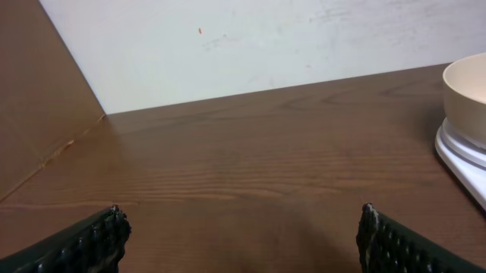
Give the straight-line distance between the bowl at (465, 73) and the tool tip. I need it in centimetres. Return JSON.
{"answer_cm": 37}

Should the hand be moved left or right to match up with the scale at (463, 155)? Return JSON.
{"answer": "right"}

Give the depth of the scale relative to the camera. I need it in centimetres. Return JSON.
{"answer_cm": 27}

